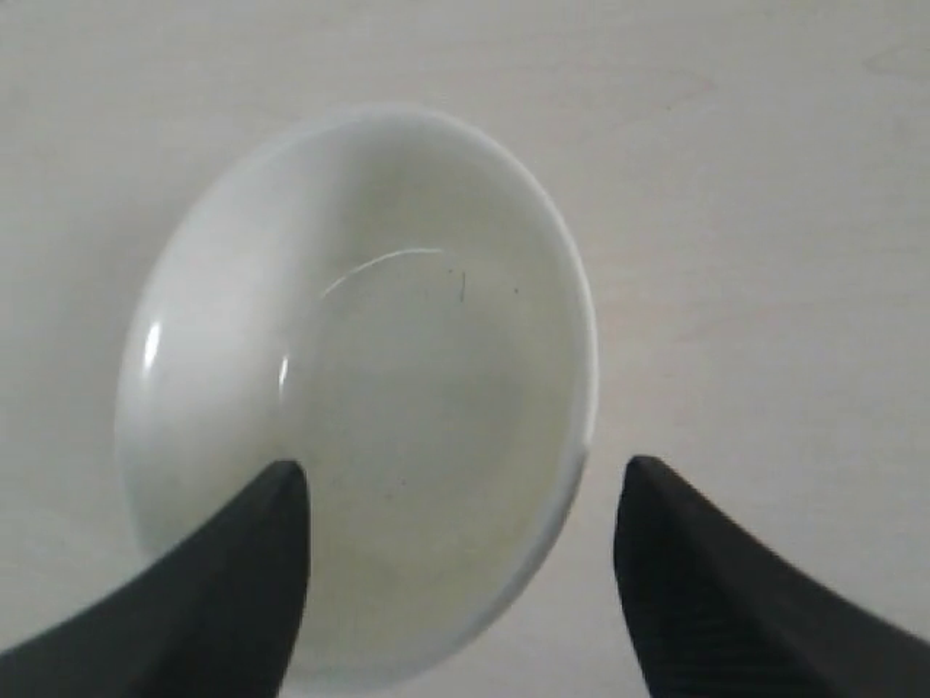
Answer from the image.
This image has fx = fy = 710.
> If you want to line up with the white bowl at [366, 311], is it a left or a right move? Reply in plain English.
That's left.
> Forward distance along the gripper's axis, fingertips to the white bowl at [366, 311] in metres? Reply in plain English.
0.103 m ahead.
